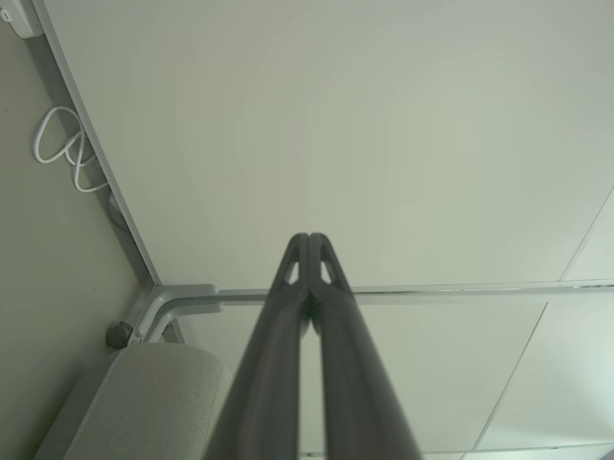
Q1. I want to know how far point <506, 112> is from the camera. Give it in millimetres.
A1. 612 mm

Q2. please estimate depth for point <128, 207>
Give it in millimetres.
A2. 772 mm

Q3. Point <241, 321> is how far from the camera, in millimetres?
A3. 1024 mm

Q4. What's the range from the camera to point <39, 83>, in millimetres?
A4. 610 mm

Q5. Give me the range from the camera to point <88, 236>. Give it in millimetres.
A5. 746 mm

Q6. Checking: how far is point <241, 321> from point <72, 200>, in millimetres?
A6. 576 mm

